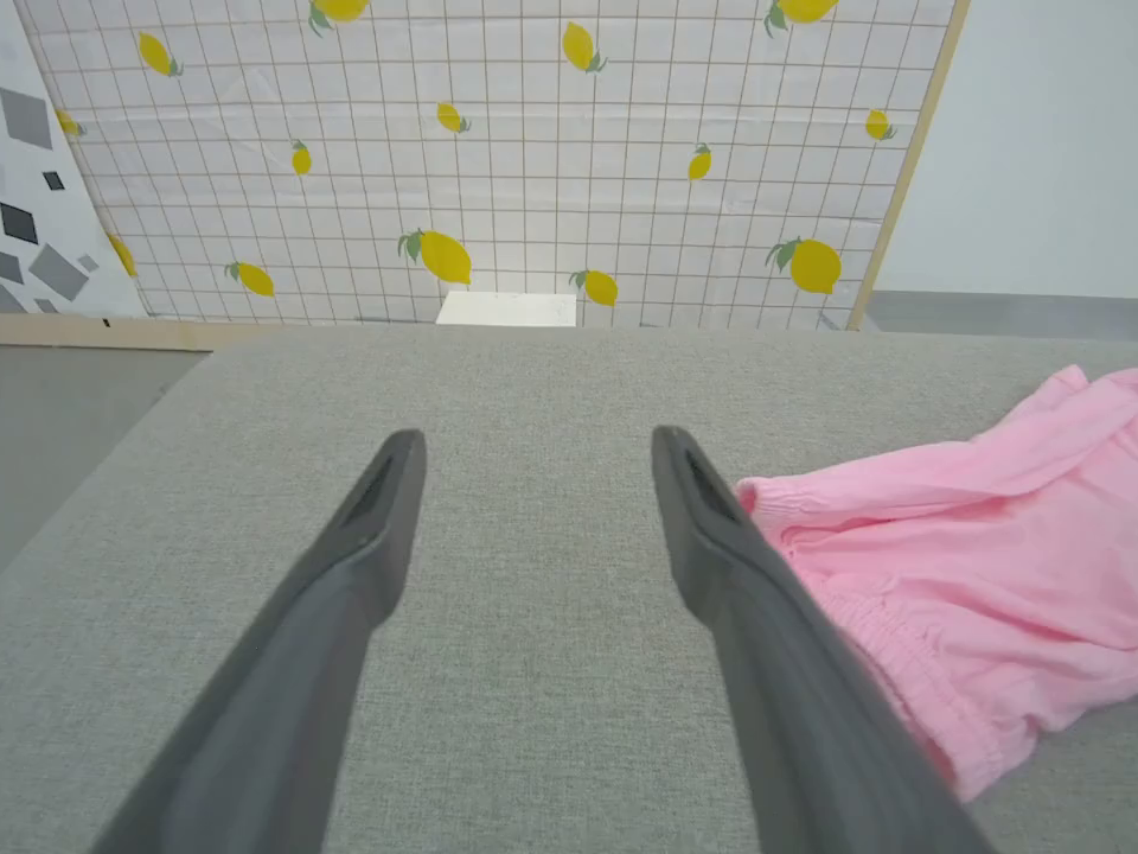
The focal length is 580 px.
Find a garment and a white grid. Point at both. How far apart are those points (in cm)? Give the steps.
Garment: pixel (1035, 561), depth ≈ 23.2 cm
White grid: pixel (556, 187), depth ≈ 87.0 cm
Offset across the image ≈ 42.0 cm
Depth offset = 87.0 - 23.2 = 63.8 cm
Straight-line distance = √(offset across the image² + depth offset²) = √(42.0² + 63.8²) = 76.4 cm
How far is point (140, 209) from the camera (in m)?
0.945
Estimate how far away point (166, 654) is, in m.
0.253
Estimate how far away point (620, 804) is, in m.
0.200
